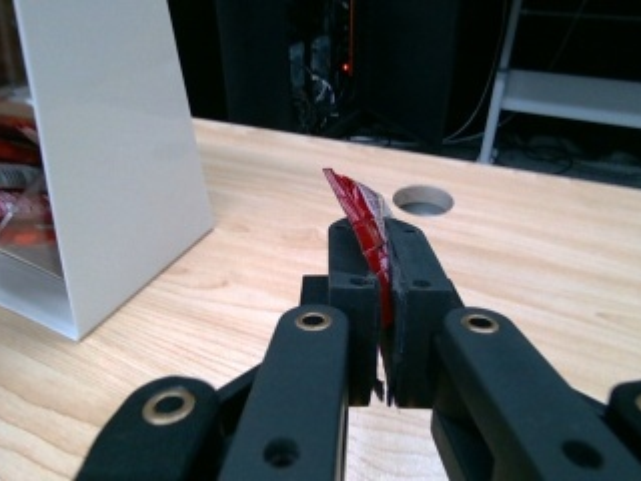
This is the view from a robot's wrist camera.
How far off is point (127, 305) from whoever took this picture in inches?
10.8 inches
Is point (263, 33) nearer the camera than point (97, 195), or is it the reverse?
Point (97, 195)
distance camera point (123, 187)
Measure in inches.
10.0 inches
